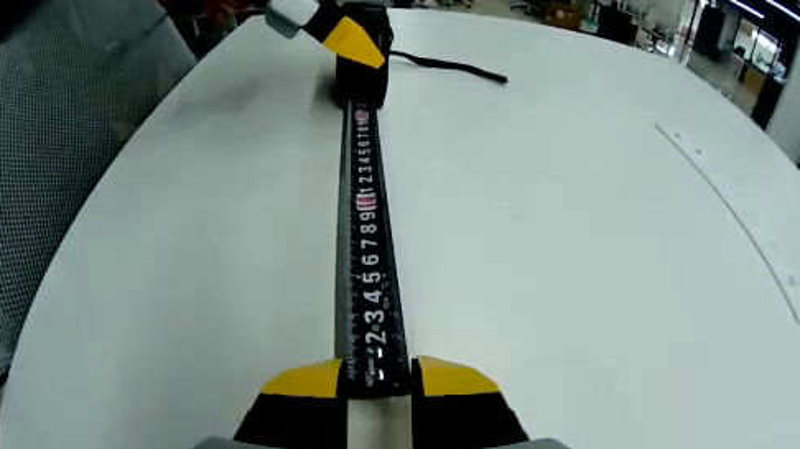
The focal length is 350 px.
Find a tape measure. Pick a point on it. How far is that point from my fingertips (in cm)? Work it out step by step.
Where the fingertips would meet: pixel (394, 355), depth ~ 12.5 cm
Tape measure: pixel (372, 323), depth ~ 13.0 cm
Forward = object depth - fingertip depth = 13.0 - 12.5 = 0.5 cm
Right of the fingertips ~ -0.8 cm
Down from the fingertips ~ -1.2 cm
Straight-line distance = sqrt(forward**2 + right**2 + down**2) = sqrt(0.5**2 + (-0.8)**2 + (-1.2)**2) = 1.5 cm
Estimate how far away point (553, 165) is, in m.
0.24
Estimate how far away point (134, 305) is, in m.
0.14
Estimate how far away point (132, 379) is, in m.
0.11
